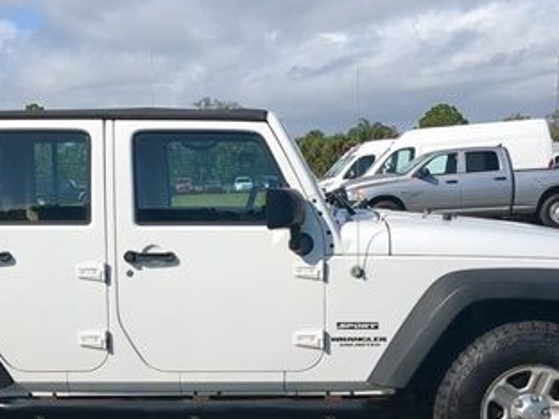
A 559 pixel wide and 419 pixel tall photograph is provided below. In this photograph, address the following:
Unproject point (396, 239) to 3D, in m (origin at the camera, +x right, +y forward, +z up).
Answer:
(0.55, 4.44, -0.14)

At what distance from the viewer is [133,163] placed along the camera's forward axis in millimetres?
4410

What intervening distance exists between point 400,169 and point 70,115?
17.8m

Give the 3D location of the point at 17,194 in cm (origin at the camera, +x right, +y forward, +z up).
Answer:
(-127, 436, 8)

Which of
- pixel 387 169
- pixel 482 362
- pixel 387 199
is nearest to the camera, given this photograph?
pixel 482 362

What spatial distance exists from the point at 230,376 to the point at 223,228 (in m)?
0.72

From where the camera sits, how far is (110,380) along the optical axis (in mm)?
4340

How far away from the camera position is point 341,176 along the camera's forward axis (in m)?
23.7

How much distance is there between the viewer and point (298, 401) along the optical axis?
4.33m

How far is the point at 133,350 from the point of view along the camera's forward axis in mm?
4328

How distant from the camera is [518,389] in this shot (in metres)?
4.36

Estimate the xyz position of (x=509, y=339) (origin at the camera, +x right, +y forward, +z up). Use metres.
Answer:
(1.05, 4.30, -0.60)

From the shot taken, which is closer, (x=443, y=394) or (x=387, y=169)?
(x=443, y=394)

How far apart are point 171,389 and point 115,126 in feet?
4.28

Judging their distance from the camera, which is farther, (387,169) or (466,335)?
(387,169)

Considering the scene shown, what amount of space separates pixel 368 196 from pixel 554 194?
4545 millimetres

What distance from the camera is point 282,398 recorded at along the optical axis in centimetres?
439

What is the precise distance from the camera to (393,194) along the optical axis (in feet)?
62.1

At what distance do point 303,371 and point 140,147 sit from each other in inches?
52.6

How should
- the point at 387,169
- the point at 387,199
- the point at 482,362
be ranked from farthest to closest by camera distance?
the point at 387,169 → the point at 387,199 → the point at 482,362

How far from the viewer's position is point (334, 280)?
14.3 feet

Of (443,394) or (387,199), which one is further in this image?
(387,199)

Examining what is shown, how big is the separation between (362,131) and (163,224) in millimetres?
43239
